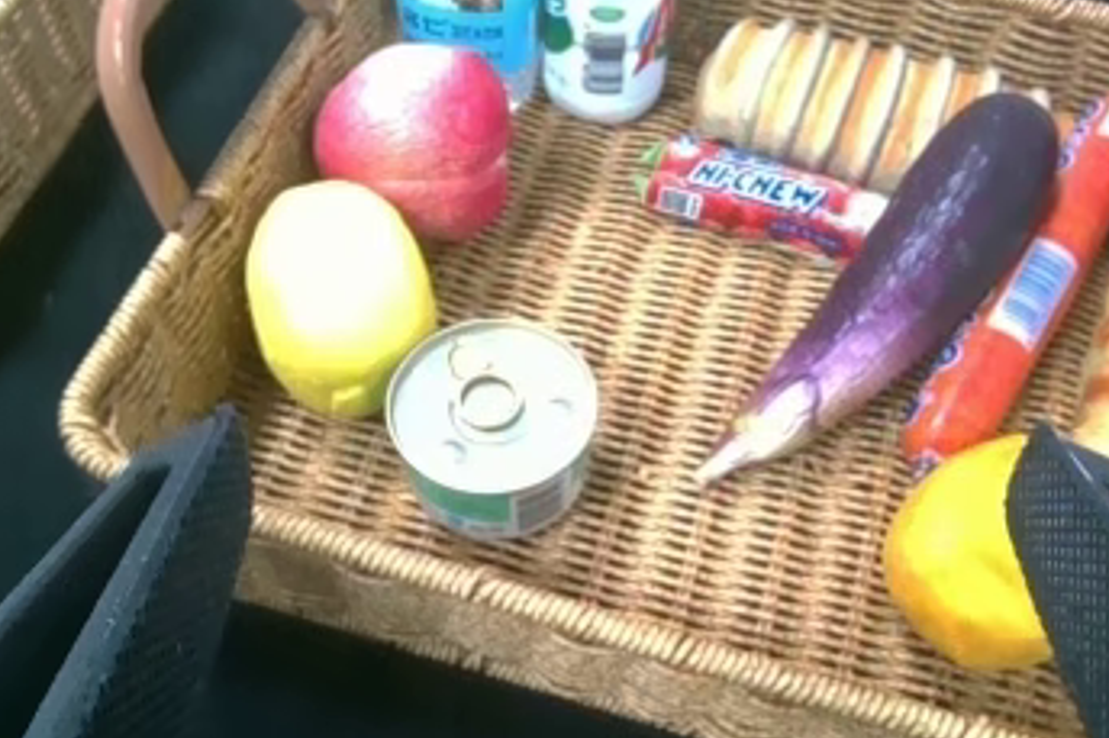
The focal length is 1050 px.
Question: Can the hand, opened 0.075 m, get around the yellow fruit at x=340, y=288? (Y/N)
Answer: Y.

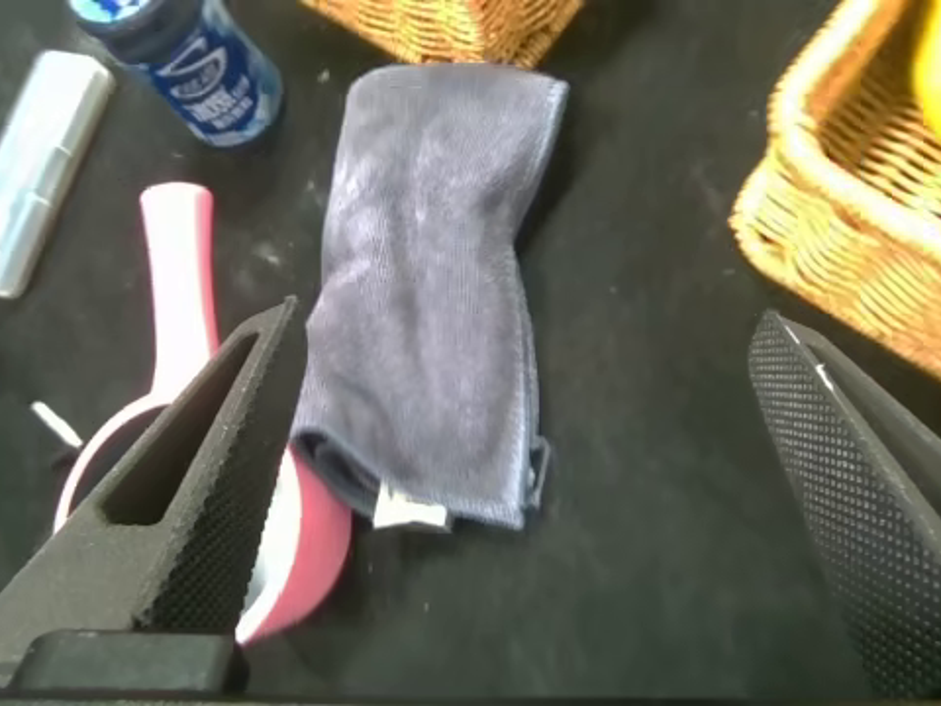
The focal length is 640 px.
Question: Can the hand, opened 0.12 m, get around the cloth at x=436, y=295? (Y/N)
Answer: Y.

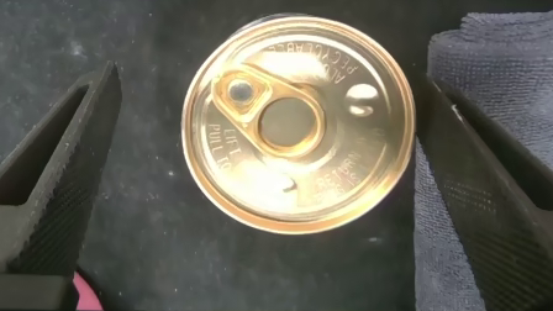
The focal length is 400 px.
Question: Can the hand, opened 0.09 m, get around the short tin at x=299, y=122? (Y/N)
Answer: Y.

